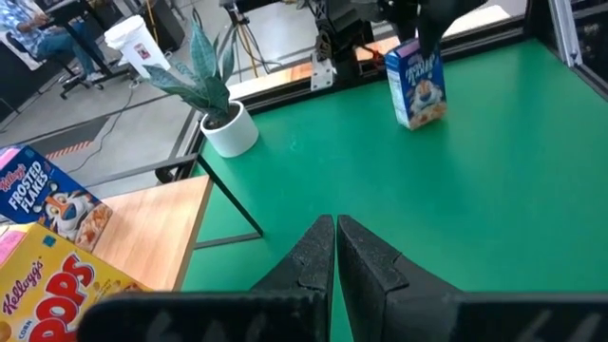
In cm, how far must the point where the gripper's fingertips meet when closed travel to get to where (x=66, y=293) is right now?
21.1

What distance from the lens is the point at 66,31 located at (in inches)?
146.67

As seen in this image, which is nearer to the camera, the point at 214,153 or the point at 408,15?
the point at 408,15

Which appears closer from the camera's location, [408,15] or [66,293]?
[66,293]

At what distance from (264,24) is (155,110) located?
1.69m

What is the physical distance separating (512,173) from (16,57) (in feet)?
20.45

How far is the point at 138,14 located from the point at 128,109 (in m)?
1.35

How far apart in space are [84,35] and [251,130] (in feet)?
14.65

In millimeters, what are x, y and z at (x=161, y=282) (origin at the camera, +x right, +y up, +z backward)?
(-139, -104, -293)

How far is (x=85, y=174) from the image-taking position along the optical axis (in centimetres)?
263.7

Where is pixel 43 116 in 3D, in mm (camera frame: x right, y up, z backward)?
(-3552, 779, -4103)

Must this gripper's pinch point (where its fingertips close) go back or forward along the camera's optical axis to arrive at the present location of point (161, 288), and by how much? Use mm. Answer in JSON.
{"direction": "forward", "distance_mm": 178}

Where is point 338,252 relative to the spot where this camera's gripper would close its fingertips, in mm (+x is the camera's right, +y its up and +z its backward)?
(0, -5, 17)

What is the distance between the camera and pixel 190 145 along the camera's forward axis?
70.3 cm

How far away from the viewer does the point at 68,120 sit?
3.68 meters

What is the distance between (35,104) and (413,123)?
6007mm

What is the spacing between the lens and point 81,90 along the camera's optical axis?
4325mm

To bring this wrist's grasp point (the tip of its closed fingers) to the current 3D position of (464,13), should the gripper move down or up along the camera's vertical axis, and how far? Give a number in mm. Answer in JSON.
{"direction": "up", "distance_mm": 204}

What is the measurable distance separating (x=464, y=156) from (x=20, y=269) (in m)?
0.50

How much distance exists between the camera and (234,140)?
61.7cm

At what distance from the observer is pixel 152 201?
380mm

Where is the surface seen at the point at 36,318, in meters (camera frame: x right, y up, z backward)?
(-0.169, -0.090, -0.191)

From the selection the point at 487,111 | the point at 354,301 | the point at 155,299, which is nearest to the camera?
the point at 155,299

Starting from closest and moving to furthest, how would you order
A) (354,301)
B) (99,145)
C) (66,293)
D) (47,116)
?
(354,301)
(66,293)
(99,145)
(47,116)

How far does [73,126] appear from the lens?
3.49m

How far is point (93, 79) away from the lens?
413.1cm

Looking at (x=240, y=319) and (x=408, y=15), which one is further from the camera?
(x=408, y=15)
